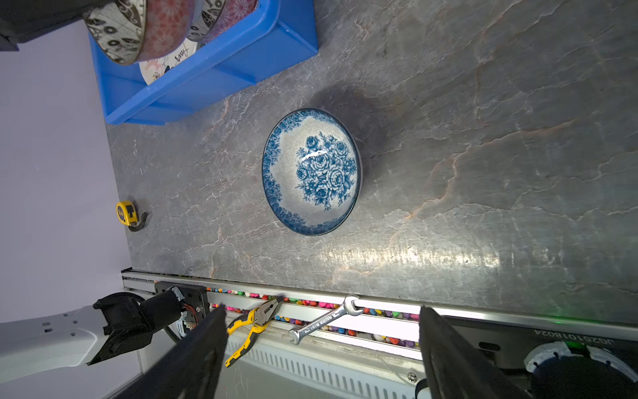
The approach depth from the fingertips to the blue bowl seen at x=310, y=172 is about 19.2 cm.
For alignment with the blue bowl seen at x=310, y=172, the direction of travel is left.
